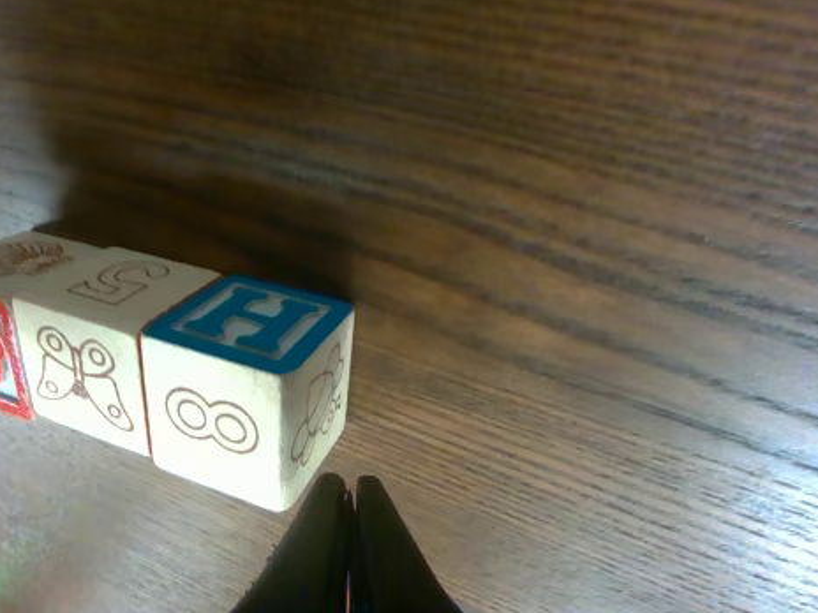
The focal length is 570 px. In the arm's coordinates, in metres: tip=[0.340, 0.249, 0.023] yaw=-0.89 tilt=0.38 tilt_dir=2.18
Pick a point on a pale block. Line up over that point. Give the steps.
Pale block: at (81, 312)
Where the gripper would land: (400, 404)
Offset right in the image ~ -0.052 m
Offset up in the image ~ 0.025 m
Image right, in the arm's axes = (cos(yaw), sin(yaw)) = (cos(-0.89), sin(-0.89)) = (0.629, -0.777)
Image up, in the arm's axes = (-sin(yaw), cos(yaw)) = (0.777, 0.629)
Move = offset right * image right + offset up * image up = -0.052 * (0.629, -0.777) + 0.025 * (0.777, 0.629) = (-0.013, 0.056) m
Goal = tip + move = (0.340, 0.249) + (-0.013, 0.056) = (0.327, 0.305) m
Distance to move = sqrt((-0.013)**2 + 0.056**2) = 0.057 m
Lined up to begin with (within 0.02 m)? 0.057 >= 0.02, so no
